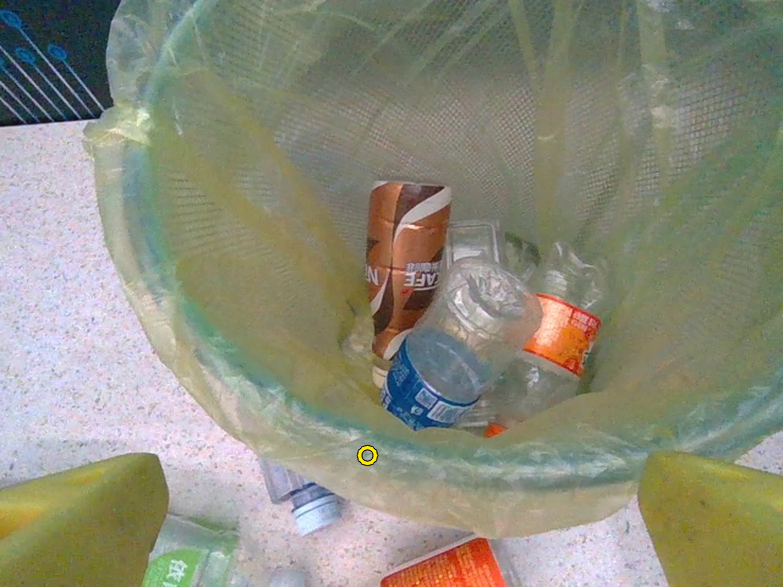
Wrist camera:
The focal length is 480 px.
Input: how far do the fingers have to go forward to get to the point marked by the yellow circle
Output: About 18 millimetres
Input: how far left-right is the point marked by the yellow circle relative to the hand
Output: Left by 8 millimetres
